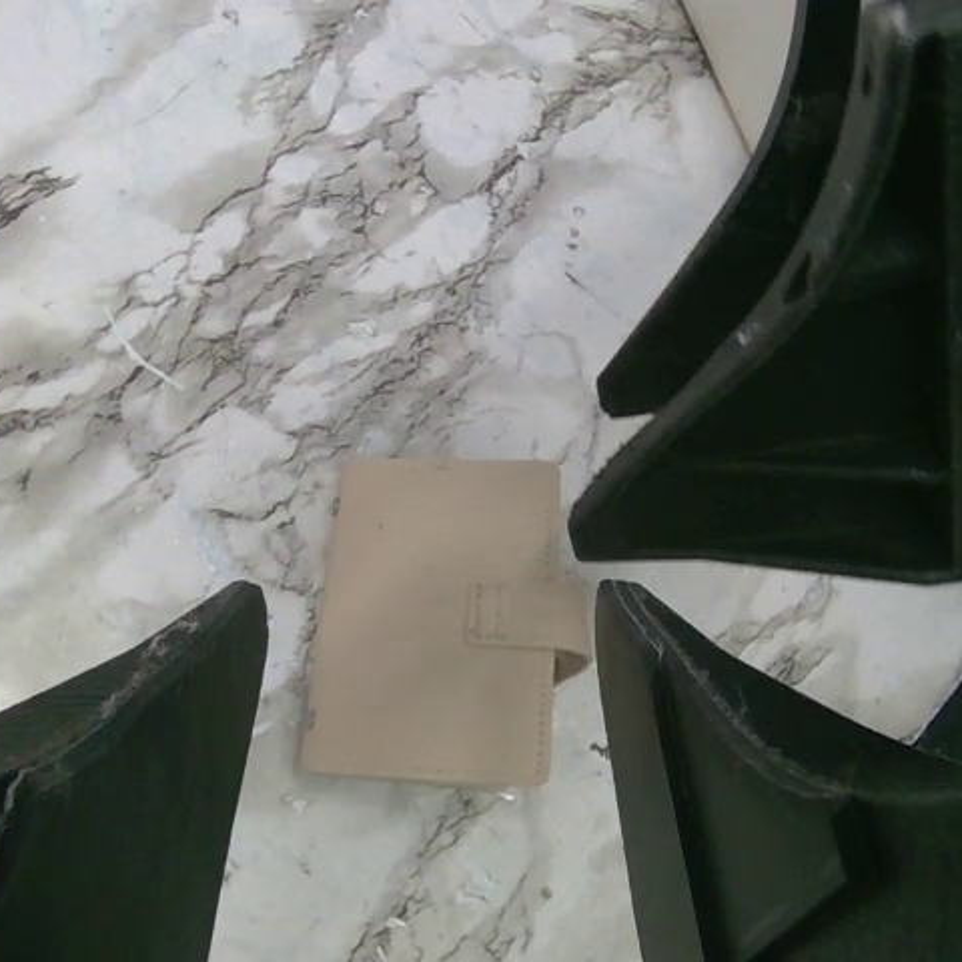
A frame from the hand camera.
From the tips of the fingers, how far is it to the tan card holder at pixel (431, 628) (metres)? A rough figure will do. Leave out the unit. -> 0.13
